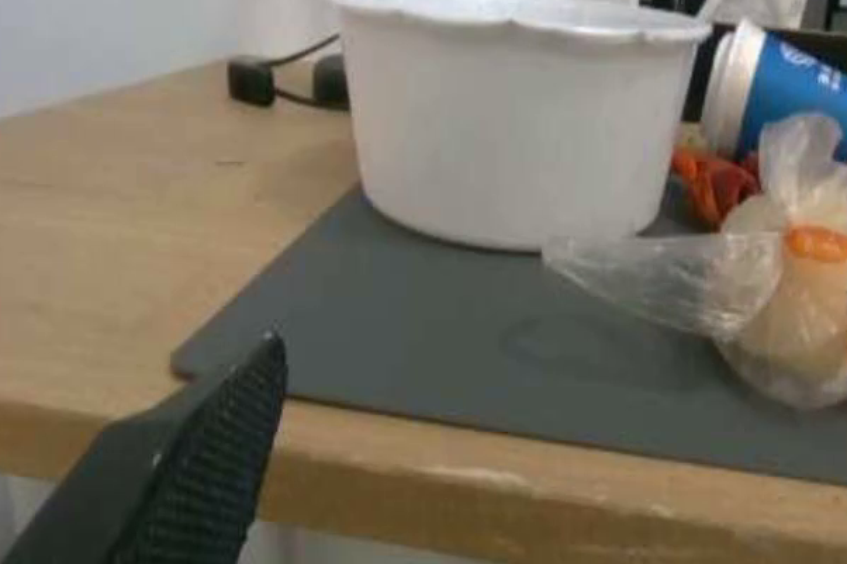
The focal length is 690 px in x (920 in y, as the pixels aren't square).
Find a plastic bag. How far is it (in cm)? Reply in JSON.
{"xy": [763, 286], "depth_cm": 25.1}
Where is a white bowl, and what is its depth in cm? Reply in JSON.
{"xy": [519, 113], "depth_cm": 33.4}
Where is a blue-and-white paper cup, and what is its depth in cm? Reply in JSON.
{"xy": [763, 82], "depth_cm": 50.4}
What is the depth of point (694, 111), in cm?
71.5
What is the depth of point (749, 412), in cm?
25.5
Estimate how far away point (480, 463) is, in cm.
22.4
